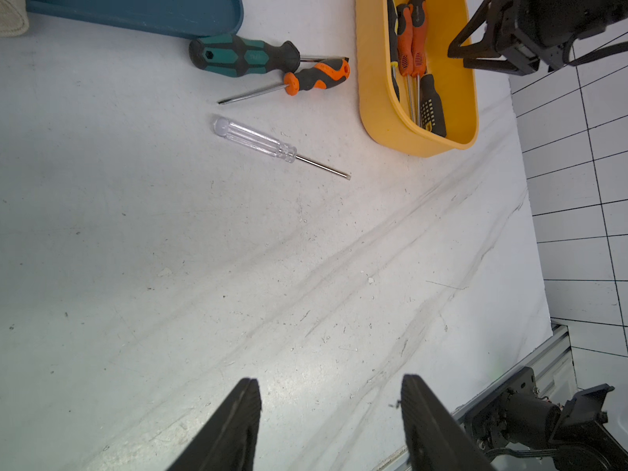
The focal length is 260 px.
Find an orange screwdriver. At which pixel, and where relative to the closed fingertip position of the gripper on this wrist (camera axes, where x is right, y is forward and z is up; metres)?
(317, 75), offset (0.001, 0.178, 0.205)

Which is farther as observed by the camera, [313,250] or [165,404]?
[313,250]

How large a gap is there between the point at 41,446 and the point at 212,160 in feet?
0.67

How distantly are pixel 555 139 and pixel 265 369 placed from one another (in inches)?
28.21

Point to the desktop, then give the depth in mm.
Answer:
[177,265], 209 mm

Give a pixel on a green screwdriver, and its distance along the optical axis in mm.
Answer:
[246,55], 228 mm

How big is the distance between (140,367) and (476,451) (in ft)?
0.69

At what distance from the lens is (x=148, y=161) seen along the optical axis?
0.679 feet

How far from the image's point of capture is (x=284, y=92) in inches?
10.75

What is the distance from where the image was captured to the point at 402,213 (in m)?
0.34

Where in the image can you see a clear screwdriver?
(256, 140)

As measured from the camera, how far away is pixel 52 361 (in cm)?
17.0

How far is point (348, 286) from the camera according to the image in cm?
28.8

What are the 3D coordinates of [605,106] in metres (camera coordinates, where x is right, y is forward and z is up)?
(0.557, 0.485, 0.232)

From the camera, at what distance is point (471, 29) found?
0.27 metres

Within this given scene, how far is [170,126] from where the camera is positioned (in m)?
0.22

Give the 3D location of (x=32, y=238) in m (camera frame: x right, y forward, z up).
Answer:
(-0.176, 0.172, -0.002)

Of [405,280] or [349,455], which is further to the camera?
[405,280]

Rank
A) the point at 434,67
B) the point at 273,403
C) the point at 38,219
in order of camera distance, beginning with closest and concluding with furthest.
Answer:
the point at 38,219
the point at 273,403
the point at 434,67

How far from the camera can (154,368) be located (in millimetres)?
195

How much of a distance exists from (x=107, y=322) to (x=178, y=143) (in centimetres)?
13.4
